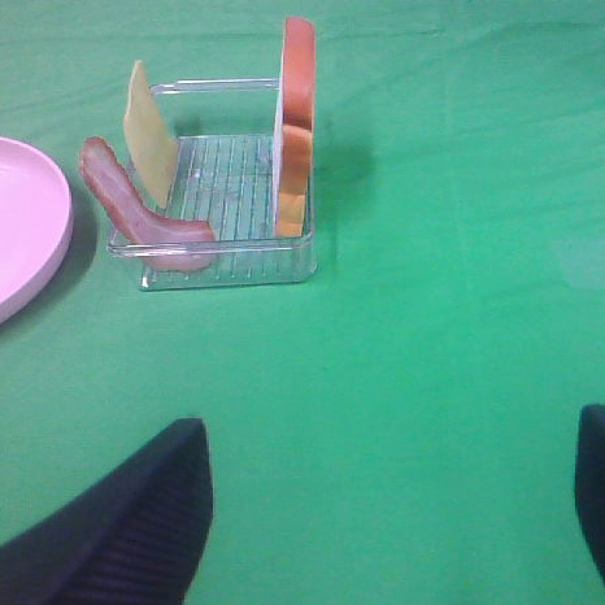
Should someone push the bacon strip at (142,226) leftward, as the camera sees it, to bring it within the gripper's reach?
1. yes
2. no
2. no
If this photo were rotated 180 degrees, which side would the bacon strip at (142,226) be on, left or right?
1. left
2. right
2. right
